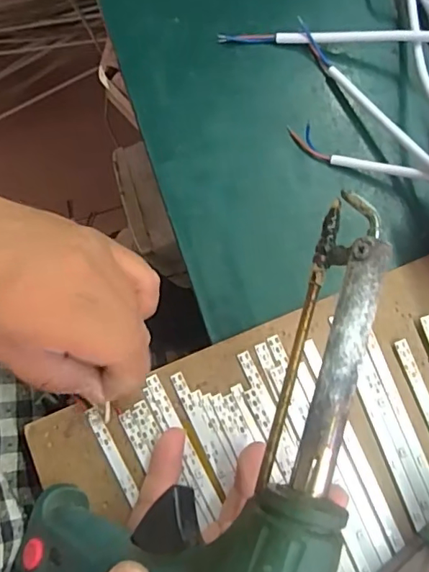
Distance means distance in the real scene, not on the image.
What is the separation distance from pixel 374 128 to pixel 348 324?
16.5 centimetres

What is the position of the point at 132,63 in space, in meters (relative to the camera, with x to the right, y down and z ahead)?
(-0.045, -0.126, 0.302)

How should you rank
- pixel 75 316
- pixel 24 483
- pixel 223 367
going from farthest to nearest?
pixel 24 483, pixel 223 367, pixel 75 316

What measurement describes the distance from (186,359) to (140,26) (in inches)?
7.68

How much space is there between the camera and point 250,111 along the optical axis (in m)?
0.29

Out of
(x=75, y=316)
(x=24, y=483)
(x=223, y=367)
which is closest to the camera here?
(x=75, y=316)

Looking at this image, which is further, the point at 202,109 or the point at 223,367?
the point at 202,109

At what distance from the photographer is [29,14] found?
3.532ft

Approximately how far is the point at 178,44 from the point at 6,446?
0.795ft

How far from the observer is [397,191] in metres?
0.28

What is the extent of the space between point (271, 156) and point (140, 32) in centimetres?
10.7

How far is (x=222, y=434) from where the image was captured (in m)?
0.25

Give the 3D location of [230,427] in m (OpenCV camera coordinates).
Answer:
(0.009, 0.070, 0.248)

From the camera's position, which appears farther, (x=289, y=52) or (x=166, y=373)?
(x=289, y=52)

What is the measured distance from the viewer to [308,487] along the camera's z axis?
15.1cm

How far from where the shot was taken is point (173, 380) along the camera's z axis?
0.840 feet

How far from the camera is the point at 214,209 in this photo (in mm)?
277

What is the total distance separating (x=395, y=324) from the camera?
10.01 inches

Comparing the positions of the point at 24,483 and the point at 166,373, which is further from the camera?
the point at 24,483

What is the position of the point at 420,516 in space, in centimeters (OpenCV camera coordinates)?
(9.9, 11.0, 23.2)

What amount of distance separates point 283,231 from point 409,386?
0.10 m

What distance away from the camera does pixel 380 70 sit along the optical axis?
29.3cm

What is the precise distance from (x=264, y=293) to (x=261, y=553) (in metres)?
0.14
